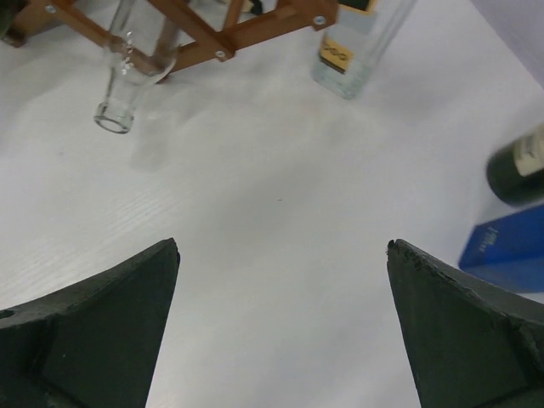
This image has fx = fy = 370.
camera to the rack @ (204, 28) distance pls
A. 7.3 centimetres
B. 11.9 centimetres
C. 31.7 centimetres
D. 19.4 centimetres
C
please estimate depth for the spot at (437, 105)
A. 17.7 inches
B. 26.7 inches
A
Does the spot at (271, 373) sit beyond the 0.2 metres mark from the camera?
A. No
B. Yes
B
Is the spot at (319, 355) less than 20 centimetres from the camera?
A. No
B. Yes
A
